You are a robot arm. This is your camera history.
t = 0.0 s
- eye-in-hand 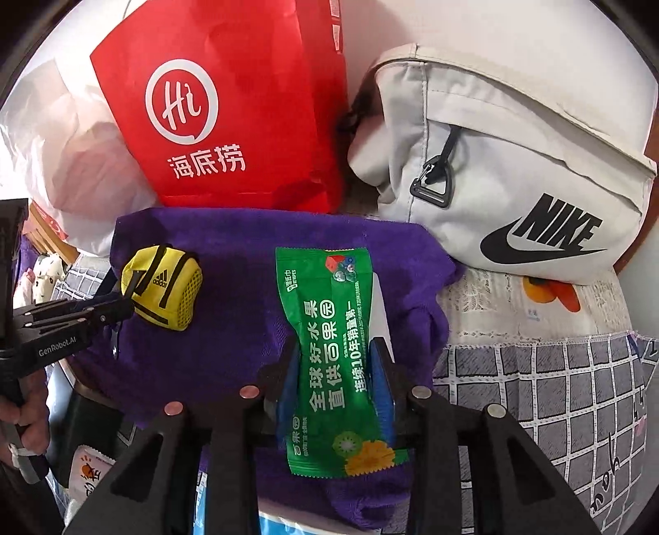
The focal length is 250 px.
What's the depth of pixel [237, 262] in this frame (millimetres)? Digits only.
230

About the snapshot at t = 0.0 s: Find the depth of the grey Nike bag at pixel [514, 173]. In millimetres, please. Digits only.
134

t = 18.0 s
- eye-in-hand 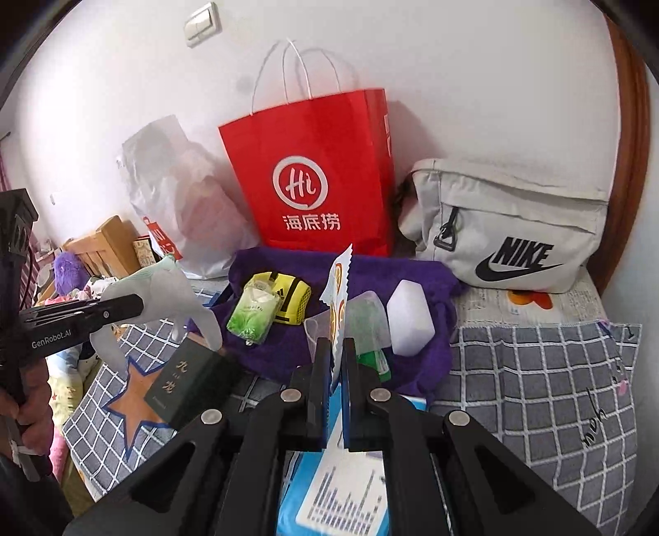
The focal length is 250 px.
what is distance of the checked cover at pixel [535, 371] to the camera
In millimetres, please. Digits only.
229

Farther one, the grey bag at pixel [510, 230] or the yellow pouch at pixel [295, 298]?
yellow pouch

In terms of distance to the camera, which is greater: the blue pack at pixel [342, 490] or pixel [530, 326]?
pixel [530, 326]

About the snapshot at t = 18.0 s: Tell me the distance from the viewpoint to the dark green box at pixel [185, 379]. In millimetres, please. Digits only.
243

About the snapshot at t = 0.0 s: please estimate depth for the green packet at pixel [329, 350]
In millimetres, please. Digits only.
112

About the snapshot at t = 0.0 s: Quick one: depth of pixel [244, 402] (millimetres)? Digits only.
66

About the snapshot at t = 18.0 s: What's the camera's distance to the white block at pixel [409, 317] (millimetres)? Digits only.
271

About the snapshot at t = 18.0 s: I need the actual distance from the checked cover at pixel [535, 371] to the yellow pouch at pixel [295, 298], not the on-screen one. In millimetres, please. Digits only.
345

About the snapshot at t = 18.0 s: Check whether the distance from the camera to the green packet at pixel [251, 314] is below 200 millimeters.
No.

